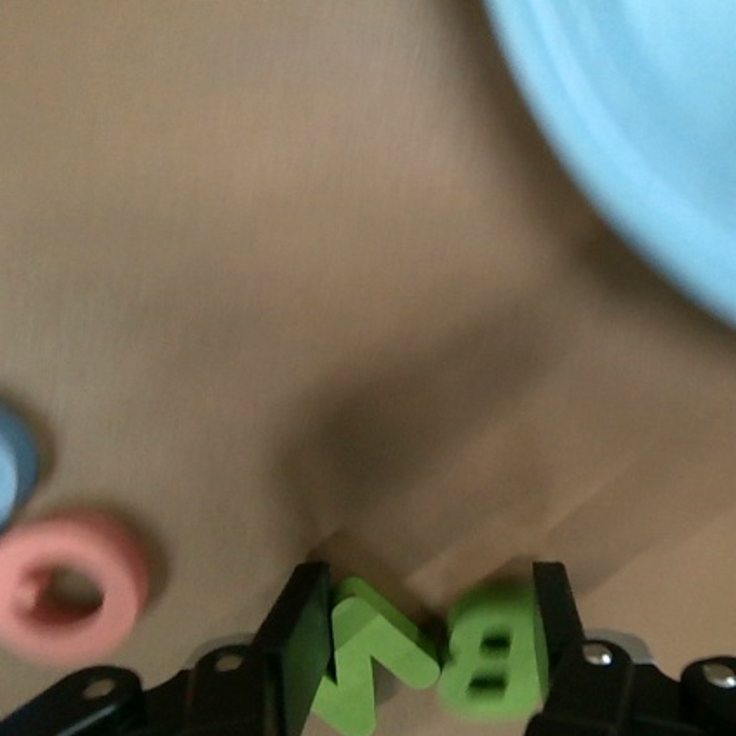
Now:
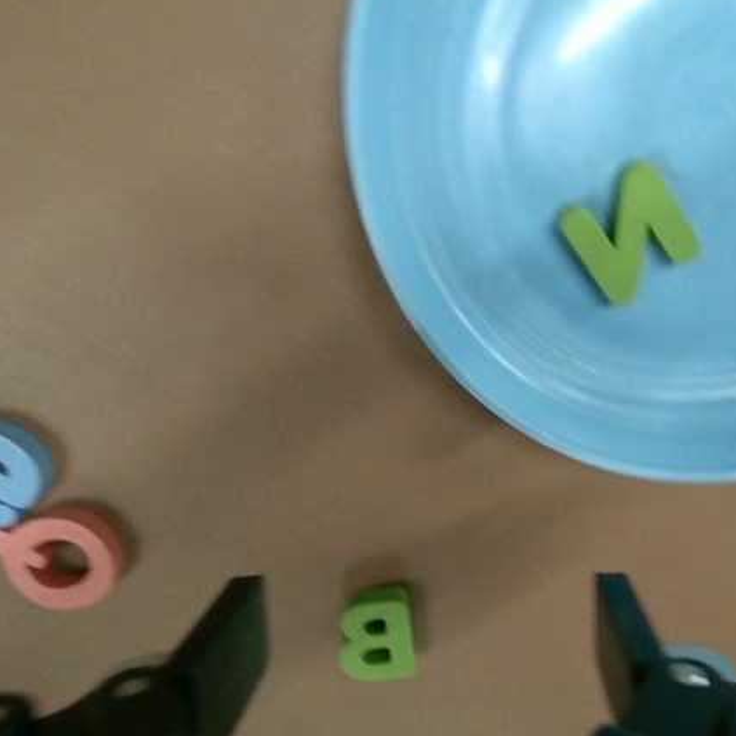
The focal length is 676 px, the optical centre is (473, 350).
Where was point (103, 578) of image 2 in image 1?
[122, 612]
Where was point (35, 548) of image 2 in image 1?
[22, 579]
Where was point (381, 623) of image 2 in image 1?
[503, 639]
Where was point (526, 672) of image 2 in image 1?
hidden
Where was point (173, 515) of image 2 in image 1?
[213, 514]
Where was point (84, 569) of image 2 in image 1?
[95, 603]
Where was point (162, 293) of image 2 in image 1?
[177, 184]
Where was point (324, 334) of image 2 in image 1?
[411, 229]
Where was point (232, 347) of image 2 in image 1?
[282, 257]
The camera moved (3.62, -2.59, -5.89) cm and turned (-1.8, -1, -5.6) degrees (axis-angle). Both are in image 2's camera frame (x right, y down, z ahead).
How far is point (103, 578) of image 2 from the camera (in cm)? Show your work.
In image 1: (122, 612)
Lens distortion: small
Corrected for the turn = (122, 612) rotated by (1.8, 1, 5.6) degrees = (118, 552)
Parallax in y = 552 - 578 = -26 px
Pixels from centre = 552 - 350 = 202 px
Depth = (focal length × move down - pixels from centre × move ahead) / parallax = (676 × (-2.59) - 202 × (-5.89)) / (-26) = (-1750.84 - (-1189.78)) / (-26) = -561.06 / (-26) = 21.6 cm
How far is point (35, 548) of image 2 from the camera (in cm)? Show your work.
In image 1: (22, 579)
Lens distortion: small
Corrected for the turn = (22, 579) rotated by (1.8, 1, 5.6) degrees = (24, 510)
Parallax in y = 510 - 548 = -38 px
Pixels from centre = 510 - 350 = 160 px
Depth = (focal length × move down - pixels from centre × move ahead) / parallax = (676 × (-2.59) - 160 × (-5.89)) / (-38) = (-1750.84 - (-942.4)) / (-38) = -808.44 / (-38) = 21.3 cm
